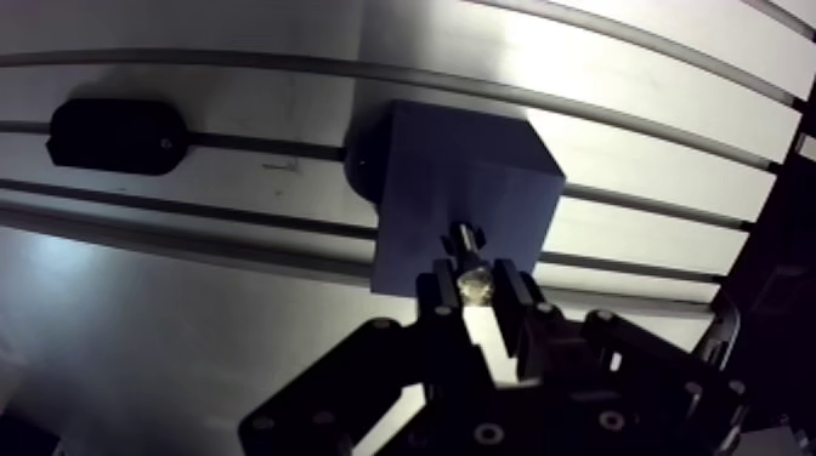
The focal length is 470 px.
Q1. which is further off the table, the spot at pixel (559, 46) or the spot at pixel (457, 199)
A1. the spot at pixel (457, 199)

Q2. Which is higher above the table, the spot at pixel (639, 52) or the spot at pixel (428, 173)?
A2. the spot at pixel (428, 173)

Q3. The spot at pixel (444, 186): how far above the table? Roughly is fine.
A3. 0.07 m

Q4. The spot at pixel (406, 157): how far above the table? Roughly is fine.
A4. 0.07 m

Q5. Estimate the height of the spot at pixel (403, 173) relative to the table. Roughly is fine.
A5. 0.07 m

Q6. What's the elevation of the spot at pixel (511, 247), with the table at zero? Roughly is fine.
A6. 0.07 m

